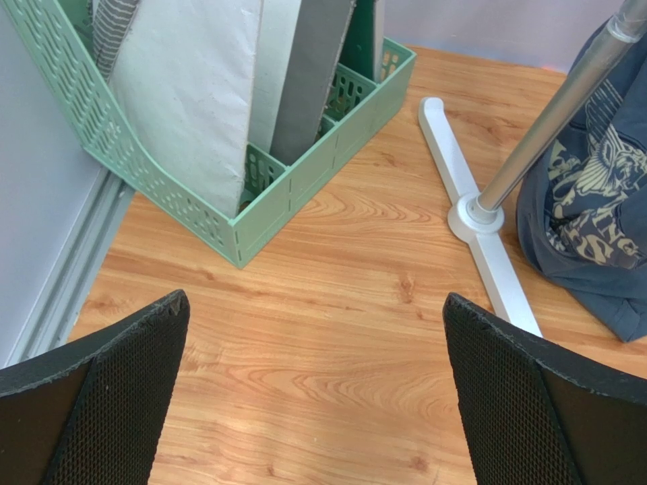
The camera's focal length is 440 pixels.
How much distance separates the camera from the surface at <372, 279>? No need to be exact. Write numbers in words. forty-seven centimetres
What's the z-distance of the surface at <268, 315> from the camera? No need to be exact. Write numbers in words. forty-four centimetres
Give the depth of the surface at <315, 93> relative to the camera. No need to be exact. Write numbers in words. forty-two centimetres
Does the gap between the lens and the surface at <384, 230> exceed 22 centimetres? yes
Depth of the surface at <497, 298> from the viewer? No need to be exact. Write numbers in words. forty-six centimetres
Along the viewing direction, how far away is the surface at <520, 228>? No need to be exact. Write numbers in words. forty-six centimetres
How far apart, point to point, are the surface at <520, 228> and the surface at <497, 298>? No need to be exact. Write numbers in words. eight centimetres
